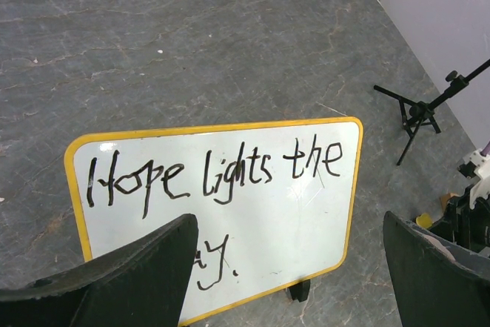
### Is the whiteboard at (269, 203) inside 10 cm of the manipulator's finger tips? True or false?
False

